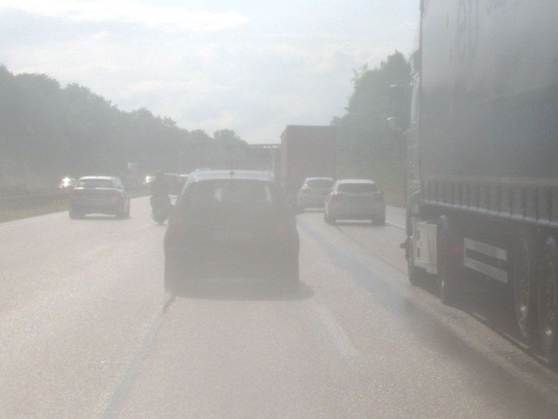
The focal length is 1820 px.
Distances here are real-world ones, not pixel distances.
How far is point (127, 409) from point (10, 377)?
5.56 feet

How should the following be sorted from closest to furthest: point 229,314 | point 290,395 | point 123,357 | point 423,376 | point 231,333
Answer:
point 290,395
point 423,376
point 123,357
point 231,333
point 229,314

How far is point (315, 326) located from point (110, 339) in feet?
8.40

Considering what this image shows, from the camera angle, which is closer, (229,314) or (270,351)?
(270,351)

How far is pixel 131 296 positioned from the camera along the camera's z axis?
2289cm

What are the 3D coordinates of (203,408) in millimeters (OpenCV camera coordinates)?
(-502, 1312, 12061)

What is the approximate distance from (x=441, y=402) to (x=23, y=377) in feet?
11.1

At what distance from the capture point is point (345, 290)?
962 inches

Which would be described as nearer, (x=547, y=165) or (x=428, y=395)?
(x=428, y=395)

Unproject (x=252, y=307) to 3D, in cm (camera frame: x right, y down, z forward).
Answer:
(-31, 114, 2128)

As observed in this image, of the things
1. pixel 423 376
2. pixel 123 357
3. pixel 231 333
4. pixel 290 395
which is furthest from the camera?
pixel 231 333

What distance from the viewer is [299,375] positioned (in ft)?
46.0

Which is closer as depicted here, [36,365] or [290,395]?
[290,395]

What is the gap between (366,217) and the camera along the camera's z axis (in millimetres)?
55979

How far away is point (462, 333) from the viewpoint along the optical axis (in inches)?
722

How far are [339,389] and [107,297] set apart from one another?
10.0m

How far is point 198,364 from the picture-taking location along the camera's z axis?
49.4 feet

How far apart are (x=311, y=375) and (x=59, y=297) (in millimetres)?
9162

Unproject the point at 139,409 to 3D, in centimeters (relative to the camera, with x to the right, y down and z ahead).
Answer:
(-93, 133, 1216)

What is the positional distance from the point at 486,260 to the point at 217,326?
11.5ft

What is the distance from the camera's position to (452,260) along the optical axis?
22224 mm

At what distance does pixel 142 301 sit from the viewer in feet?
71.8

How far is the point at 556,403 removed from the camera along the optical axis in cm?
1255
